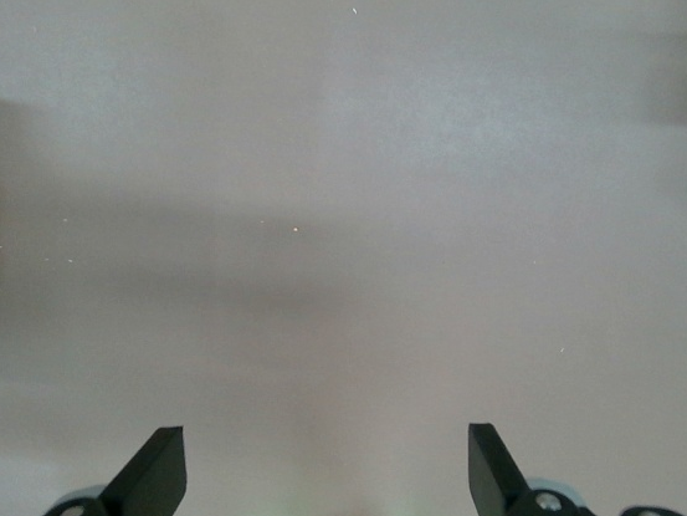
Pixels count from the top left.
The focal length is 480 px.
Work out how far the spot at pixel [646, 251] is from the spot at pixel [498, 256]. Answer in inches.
about 7.4 in
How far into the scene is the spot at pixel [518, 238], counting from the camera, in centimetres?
about 61.1 cm
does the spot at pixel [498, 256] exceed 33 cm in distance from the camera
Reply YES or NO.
YES
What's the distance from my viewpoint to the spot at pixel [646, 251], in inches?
about 23.7 in
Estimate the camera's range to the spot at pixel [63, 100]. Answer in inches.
about 24.4 in
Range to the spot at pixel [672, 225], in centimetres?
about 59.2 cm
